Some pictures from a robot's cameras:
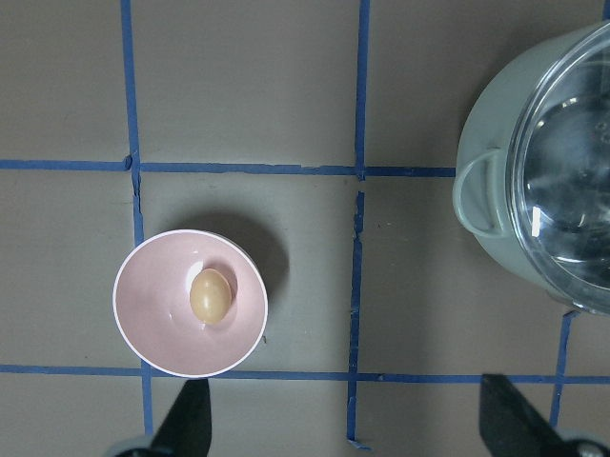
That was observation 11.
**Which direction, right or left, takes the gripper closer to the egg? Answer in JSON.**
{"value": "left"}

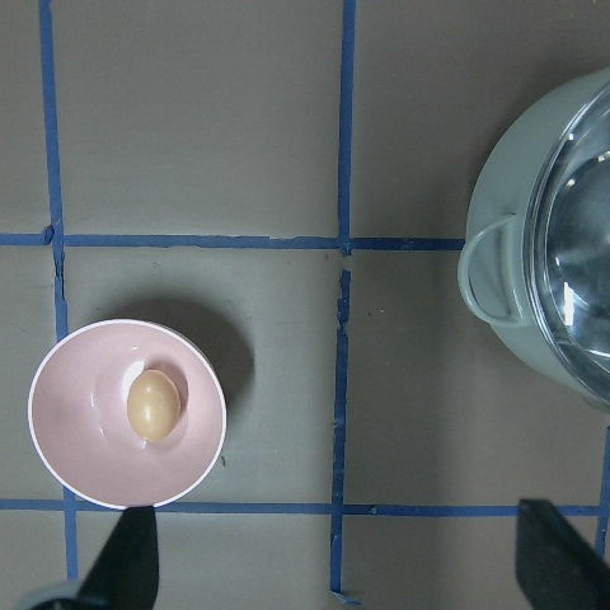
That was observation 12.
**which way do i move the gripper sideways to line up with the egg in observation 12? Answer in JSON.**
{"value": "left"}

